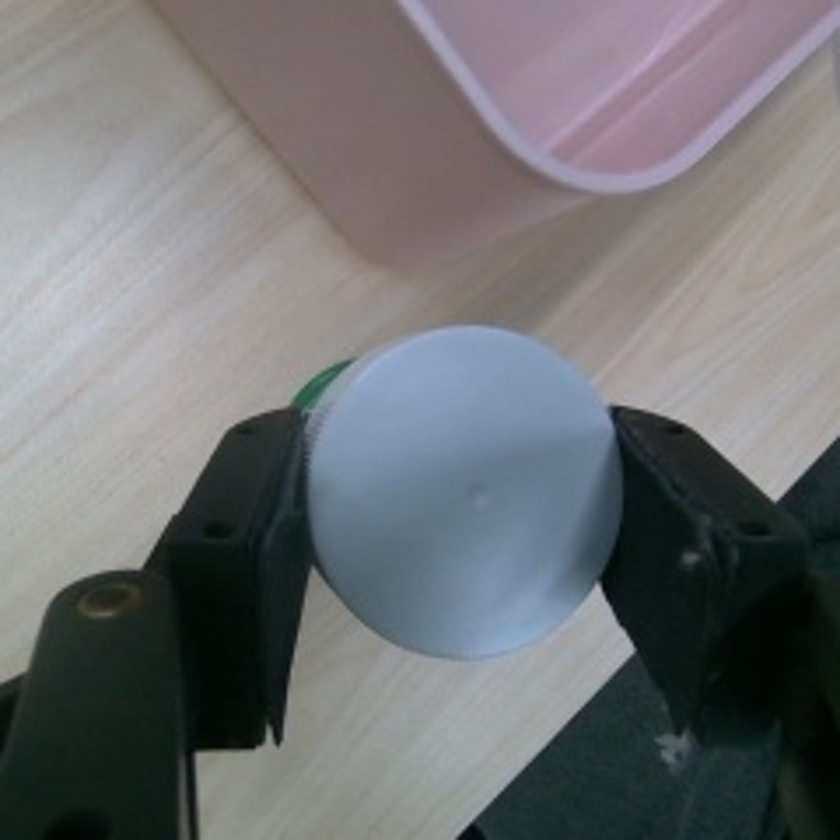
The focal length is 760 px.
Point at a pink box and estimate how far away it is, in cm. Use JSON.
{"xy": [456, 113], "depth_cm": 12.2}
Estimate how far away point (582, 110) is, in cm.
25.4
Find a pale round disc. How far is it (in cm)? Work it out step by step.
Position in the image: (460, 470)
Edge pixels: (442, 332), (488, 654)
Size in pixels = √((488 - 442)² + (654 - 332)²) = 325 px
Actual size ≈ 4.0 cm
Depth = focal length × actual size / size in pixels = 760 × 4.0 / 325 = 9.4 cm
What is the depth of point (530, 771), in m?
0.35
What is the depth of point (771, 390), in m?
0.28
